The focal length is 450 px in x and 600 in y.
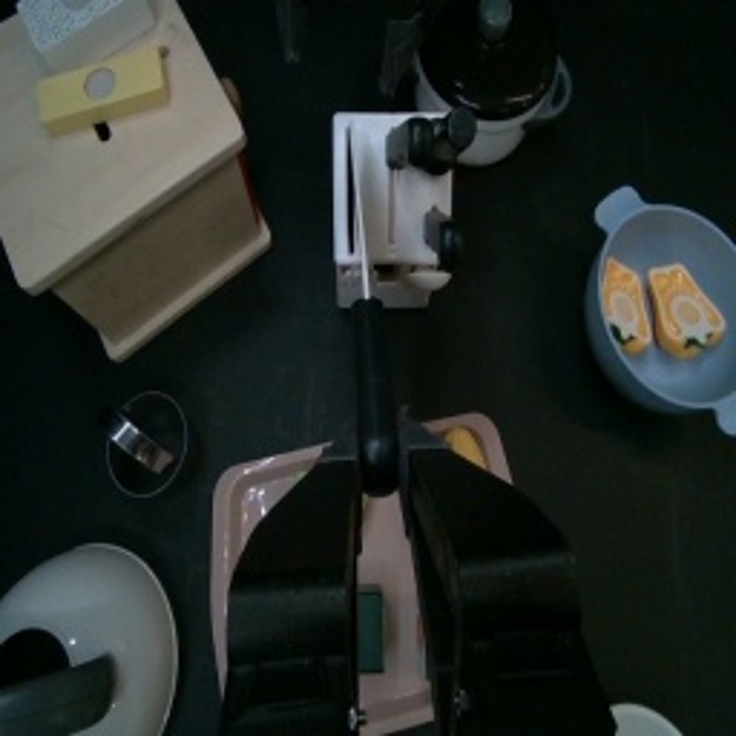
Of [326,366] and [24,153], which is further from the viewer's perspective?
[326,366]

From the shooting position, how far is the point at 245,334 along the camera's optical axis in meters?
0.356

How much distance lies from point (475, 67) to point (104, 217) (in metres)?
0.268

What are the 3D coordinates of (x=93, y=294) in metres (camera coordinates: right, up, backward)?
(-0.180, 0.037, -0.291)

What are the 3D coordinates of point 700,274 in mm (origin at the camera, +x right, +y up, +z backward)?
(254, 56, -343)

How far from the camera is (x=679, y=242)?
13.52 inches

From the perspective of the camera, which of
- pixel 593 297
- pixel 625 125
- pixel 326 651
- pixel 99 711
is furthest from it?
pixel 625 125

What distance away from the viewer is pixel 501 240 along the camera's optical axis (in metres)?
0.378

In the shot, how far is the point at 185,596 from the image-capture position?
0.315m

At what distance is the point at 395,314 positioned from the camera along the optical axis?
0.362 metres

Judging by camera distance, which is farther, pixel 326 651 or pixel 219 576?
pixel 219 576

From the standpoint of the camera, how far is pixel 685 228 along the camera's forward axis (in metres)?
0.336

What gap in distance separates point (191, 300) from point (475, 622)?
329 millimetres

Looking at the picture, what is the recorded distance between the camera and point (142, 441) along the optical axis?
0.883 feet

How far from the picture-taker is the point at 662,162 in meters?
0.397

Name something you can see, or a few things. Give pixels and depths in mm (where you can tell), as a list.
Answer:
- cleaver (372, 389)
- tan wooden box (116, 173): 267 mm
- holder (395, 208)
- pink tray (274, 495)

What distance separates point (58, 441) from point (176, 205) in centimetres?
17.1

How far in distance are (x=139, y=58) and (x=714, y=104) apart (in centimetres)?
48.0
